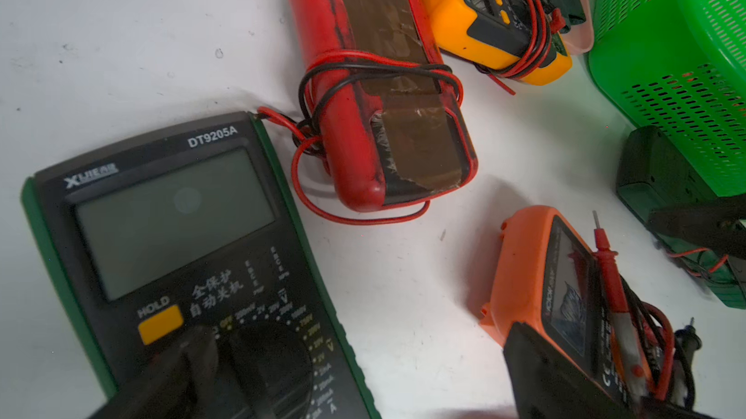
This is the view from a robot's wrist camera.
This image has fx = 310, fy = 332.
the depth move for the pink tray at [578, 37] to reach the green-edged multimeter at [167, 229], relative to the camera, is closer
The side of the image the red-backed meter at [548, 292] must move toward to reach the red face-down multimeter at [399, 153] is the left.
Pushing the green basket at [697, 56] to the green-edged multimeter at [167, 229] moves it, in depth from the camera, closer
